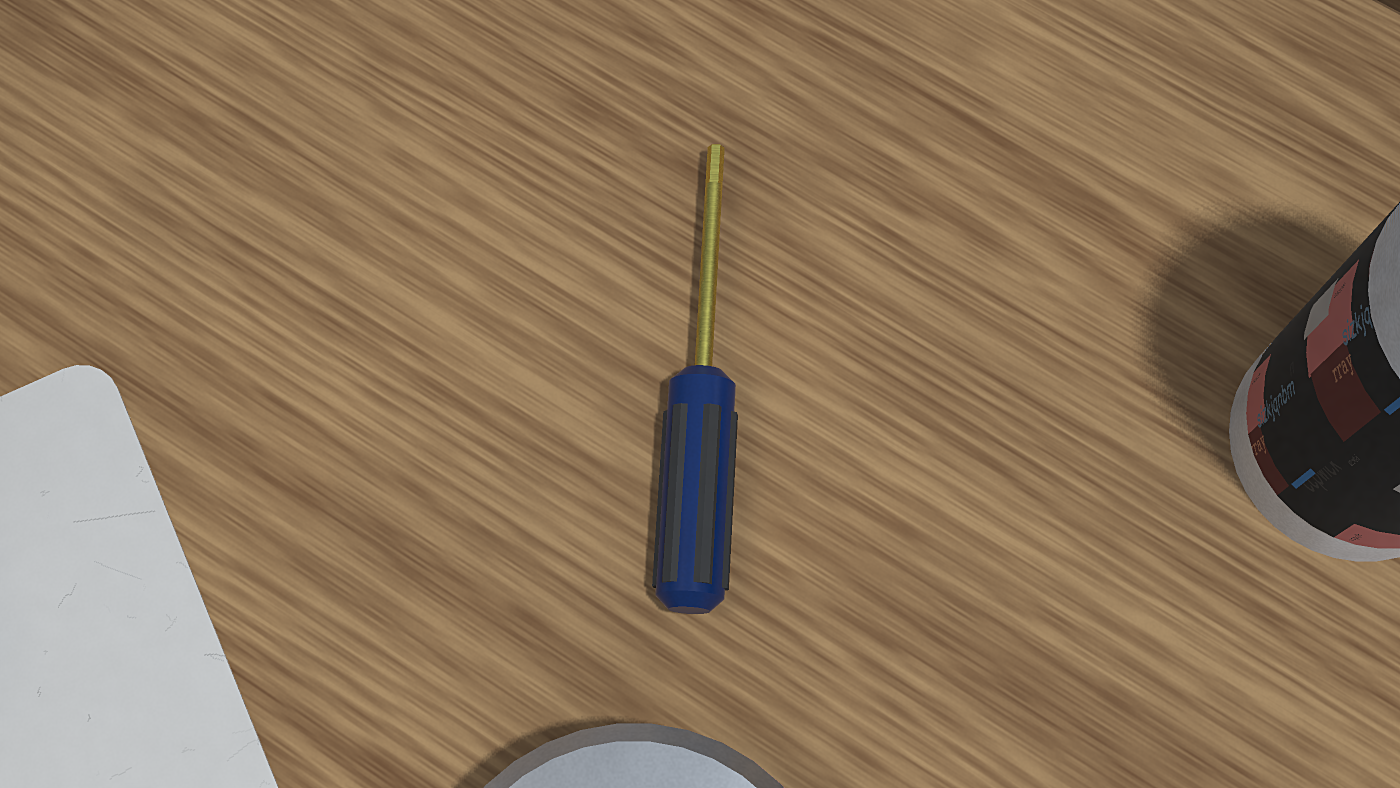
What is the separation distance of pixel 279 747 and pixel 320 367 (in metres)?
0.088

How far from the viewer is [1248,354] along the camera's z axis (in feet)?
1.394

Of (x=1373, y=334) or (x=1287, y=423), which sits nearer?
(x=1373, y=334)

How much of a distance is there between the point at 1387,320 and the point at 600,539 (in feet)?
0.586

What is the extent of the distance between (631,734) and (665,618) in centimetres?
4.5

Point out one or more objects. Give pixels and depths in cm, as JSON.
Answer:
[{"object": "screwdriver", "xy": [698, 449], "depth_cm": 40.4}]

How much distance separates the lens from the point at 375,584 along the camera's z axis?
41.3cm

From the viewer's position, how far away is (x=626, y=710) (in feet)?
1.326

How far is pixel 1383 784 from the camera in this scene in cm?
39.7

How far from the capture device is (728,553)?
1.322 feet

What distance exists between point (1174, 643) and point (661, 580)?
11.6 cm

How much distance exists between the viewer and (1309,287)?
42.9cm

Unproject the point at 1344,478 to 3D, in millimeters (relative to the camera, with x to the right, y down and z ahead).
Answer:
(130, 17, 367)

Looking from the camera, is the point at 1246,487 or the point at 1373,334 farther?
the point at 1246,487

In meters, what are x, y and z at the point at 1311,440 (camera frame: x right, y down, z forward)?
(0.124, 0.009, 0.369)

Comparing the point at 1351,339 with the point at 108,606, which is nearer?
the point at 1351,339

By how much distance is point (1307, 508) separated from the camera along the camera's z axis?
1.285 ft

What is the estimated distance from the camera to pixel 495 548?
41.5cm
